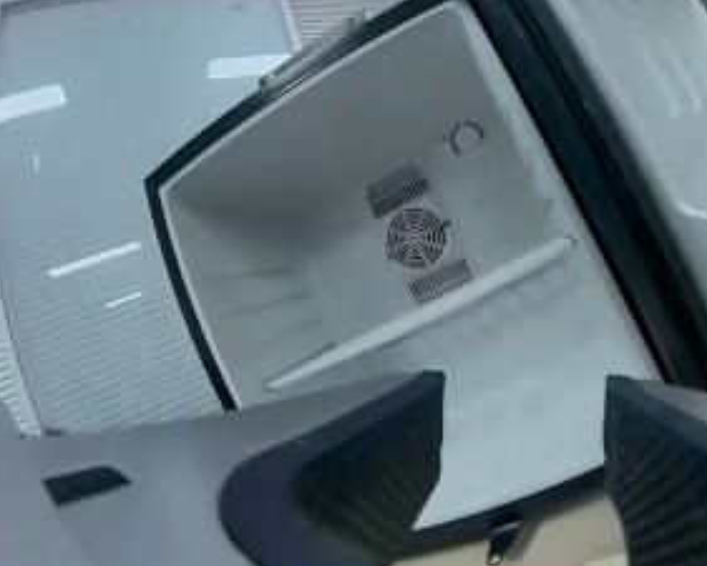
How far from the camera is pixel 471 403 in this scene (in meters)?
0.51

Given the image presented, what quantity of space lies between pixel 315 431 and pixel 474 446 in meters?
0.41

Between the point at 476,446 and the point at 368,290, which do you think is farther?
the point at 368,290

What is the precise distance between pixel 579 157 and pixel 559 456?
0.27 m

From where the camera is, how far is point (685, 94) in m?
0.24

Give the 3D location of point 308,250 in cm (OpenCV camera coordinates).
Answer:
(-6.6, -4.6, 58.8)

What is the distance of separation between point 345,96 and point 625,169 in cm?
27.4

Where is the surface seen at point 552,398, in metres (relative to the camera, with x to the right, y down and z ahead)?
(0.216, 0.145, 0.402)

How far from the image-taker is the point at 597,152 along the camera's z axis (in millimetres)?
194

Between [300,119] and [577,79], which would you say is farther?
[300,119]

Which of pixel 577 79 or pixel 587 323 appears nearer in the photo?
pixel 577 79

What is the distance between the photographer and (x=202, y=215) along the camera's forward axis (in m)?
0.46

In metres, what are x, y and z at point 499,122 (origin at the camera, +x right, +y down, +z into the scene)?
(0.175, -0.205, 0.431)

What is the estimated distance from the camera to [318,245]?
23.01 inches

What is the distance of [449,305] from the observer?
0.34 meters

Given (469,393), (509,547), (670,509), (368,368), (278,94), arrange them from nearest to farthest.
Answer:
(670,509), (509,547), (278,94), (469,393), (368,368)

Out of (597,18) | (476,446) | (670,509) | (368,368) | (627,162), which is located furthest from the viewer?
(368,368)

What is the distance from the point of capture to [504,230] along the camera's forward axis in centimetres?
45.5

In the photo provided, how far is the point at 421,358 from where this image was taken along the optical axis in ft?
1.77

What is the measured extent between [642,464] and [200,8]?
5.614 feet

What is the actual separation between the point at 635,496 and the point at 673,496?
19 millimetres

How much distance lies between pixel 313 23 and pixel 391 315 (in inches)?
55.00

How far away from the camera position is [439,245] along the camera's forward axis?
0.49 metres
